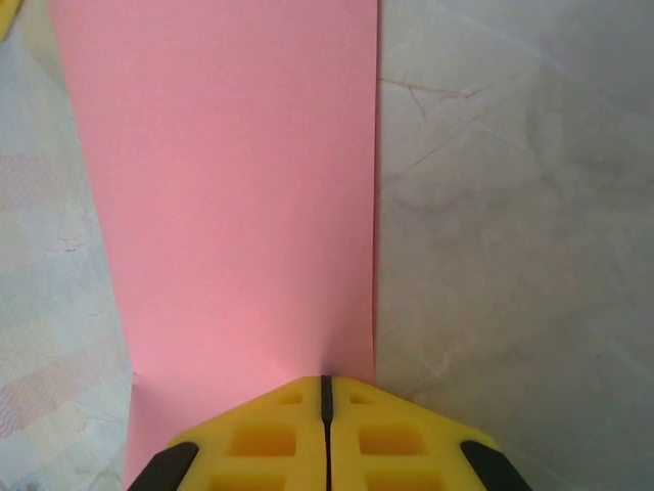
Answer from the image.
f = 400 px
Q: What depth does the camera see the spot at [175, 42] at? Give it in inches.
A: approximately 3.4 inches
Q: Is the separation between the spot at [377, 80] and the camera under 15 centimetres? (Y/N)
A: Y
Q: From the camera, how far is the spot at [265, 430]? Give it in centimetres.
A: approximately 7.0 centimetres
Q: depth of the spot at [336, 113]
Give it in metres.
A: approximately 0.069 metres
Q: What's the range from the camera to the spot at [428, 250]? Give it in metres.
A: approximately 0.068 metres
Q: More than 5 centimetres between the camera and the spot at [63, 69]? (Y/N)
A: Y
